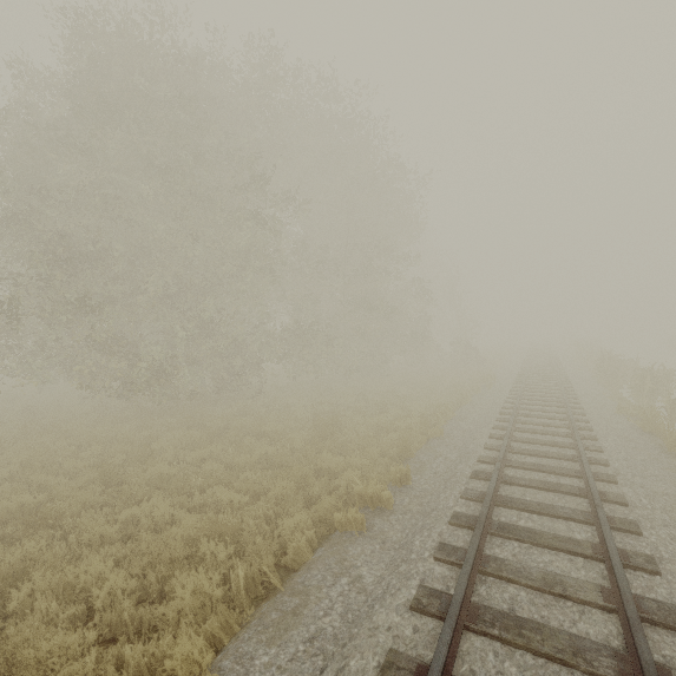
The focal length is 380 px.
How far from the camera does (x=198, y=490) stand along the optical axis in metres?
8.26

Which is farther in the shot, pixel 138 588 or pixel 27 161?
pixel 27 161

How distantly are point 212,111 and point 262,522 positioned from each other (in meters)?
17.3

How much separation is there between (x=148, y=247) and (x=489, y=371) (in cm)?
2072

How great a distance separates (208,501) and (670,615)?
277 inches

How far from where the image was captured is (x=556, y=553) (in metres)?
5.24

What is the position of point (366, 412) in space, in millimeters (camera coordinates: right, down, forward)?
(1067, 2848, 14640)

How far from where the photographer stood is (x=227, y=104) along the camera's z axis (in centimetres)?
1789

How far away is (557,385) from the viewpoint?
1842 centimetres

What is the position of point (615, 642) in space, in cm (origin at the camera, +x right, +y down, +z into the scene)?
(267, 294, 382)

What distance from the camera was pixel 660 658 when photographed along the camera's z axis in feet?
12.0

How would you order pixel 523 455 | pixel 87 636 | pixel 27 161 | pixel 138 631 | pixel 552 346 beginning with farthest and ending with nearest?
1. pixel 552 346
2. pixel 27 161
3. pixel 523 455
4. pixel 138 631
5. pixel 87 636

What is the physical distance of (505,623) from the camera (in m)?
3.96

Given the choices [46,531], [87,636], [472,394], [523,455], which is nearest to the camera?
[87,636]

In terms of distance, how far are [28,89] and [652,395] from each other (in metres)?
26.8

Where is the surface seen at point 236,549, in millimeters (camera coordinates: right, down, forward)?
(-1683, 3480, 6231)

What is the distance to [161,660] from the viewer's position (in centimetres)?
406

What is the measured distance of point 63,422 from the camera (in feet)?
43.8

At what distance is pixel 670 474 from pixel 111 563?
1067 centimetres

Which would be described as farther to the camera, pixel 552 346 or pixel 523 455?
pixel 552 346

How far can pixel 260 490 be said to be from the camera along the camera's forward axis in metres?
7.91

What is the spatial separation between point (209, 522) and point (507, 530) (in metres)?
4.63

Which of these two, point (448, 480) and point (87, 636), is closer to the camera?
point (87, 636)
